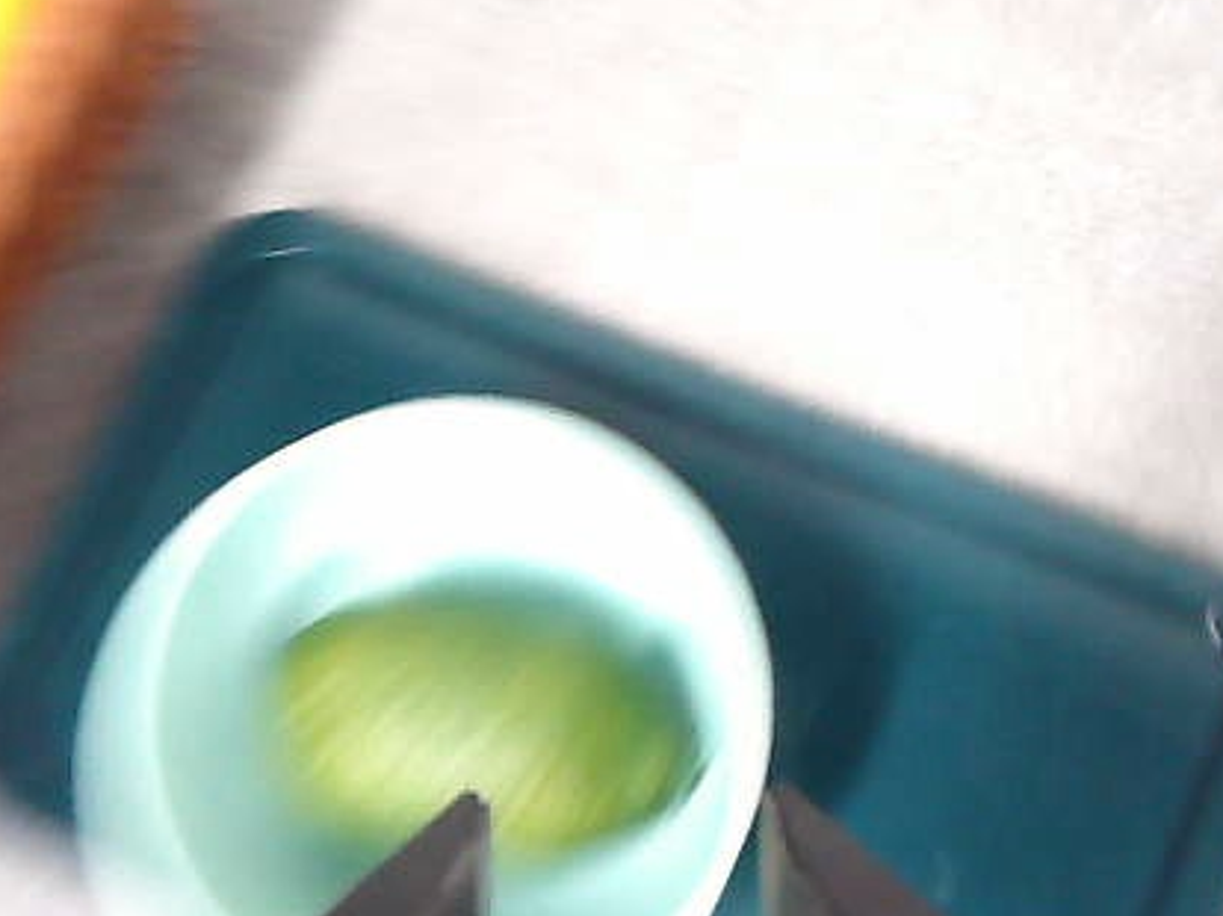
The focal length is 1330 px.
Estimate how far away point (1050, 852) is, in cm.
26.8
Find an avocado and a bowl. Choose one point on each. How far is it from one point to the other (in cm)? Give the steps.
Avocado: at (485, 719), depth ≈ 23.9 cm
Bowl: at (149, 802), depth ≈ 24.6 cm
Gap across the image ≈ 6.5 cm
Depth gap = 24.6 − 23.9 = 0.7 cm
Straight-line distance = √(gap across the image² + depth gap²) = √(6.5² + 0.7²) = 6.5 cm
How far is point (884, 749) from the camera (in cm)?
27.8
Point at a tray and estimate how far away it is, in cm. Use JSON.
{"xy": [1041, 701], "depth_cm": 27.5}
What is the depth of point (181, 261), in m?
0.333
